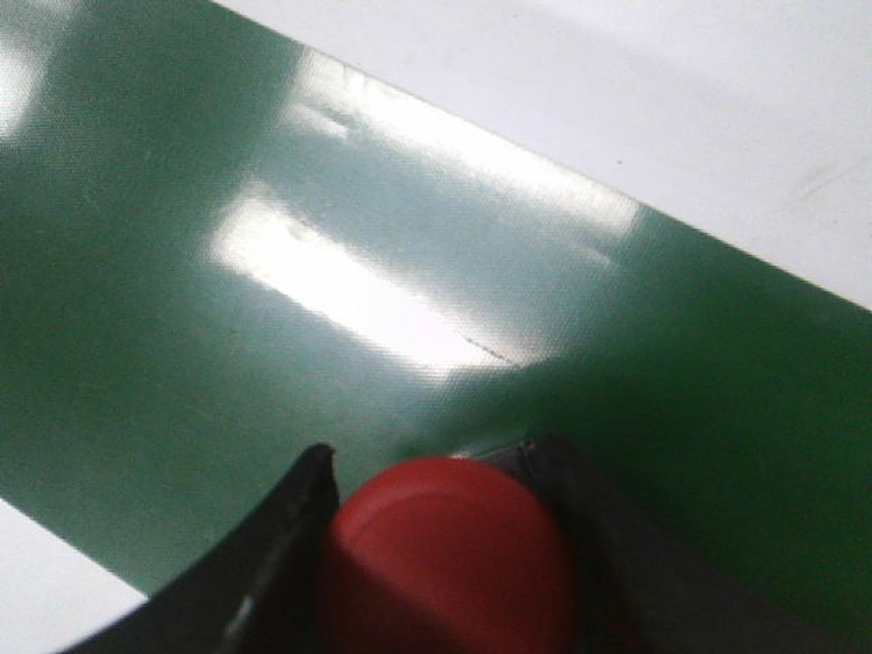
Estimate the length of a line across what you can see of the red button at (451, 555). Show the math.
Real size ≈ 3.4 cm
Endpoints: (323, 555), (570, 555)
Size in pixels = 570 − 323 = 247 px
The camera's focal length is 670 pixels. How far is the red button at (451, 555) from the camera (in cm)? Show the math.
Depth = focal length × real size / size in pixels = 670 × 3.4 / 247 = 9.2 cm
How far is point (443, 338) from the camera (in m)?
0.160
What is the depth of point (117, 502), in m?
0.176
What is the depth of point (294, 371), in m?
0.168
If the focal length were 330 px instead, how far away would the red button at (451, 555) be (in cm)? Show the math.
Depth = focal length × real size / size in pixels = 330 × 3.4 / 247 = 4.5 cm
